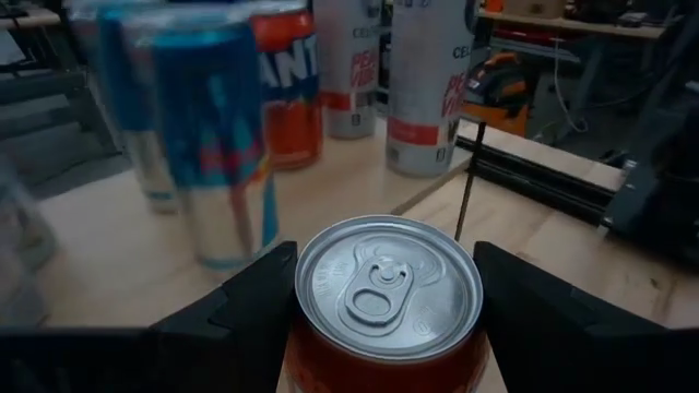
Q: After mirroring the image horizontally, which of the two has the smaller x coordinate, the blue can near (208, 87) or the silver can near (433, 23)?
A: The silver can.
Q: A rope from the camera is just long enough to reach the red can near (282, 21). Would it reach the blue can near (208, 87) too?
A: Yes.
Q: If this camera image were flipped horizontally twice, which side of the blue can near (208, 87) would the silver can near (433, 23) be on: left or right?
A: Right.
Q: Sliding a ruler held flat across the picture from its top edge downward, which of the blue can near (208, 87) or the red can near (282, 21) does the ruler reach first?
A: The red can.
